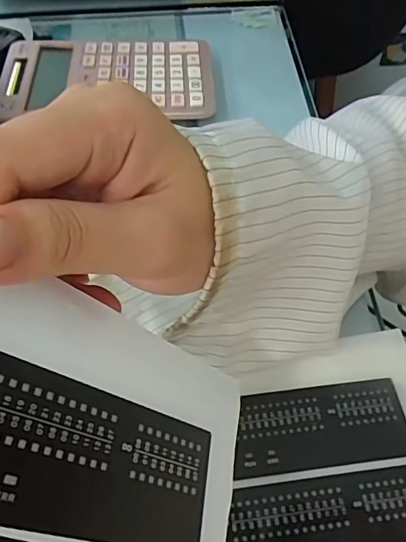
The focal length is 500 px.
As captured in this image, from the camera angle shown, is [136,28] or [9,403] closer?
[9,403]

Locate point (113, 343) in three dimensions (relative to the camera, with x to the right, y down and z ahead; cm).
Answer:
(-2.7, 2.2, 15.2)

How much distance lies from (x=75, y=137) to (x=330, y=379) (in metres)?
0.171

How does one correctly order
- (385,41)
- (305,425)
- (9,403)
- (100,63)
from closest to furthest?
1. (9,403)
2. (305,425)
3. (100,63)
4. (385,41)

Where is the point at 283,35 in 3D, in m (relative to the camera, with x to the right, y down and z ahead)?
(0.080, -0.233, 0.486)

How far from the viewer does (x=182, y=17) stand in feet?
1.664

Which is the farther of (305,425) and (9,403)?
(305,425)

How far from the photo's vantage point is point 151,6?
1.690 feet

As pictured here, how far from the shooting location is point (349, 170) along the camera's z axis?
0.212 meters

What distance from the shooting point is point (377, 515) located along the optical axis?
0.213m

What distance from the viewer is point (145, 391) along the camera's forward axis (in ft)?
0.508

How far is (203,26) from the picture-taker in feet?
1.681

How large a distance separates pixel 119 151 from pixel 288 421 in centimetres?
15.2

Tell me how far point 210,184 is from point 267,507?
139 millimetres

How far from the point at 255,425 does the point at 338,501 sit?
0.148 feet

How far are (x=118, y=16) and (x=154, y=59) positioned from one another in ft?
0.381

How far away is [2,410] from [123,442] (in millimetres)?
37

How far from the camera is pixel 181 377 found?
16.8cm

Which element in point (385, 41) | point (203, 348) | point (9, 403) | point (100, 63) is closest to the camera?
point (9, 403)

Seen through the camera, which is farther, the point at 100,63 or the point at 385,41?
the point at 385,41

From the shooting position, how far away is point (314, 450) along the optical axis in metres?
0.228

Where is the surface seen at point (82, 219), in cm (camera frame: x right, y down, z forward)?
(-3.2, -1.4, 13.4)

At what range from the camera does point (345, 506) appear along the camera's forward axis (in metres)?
0.215
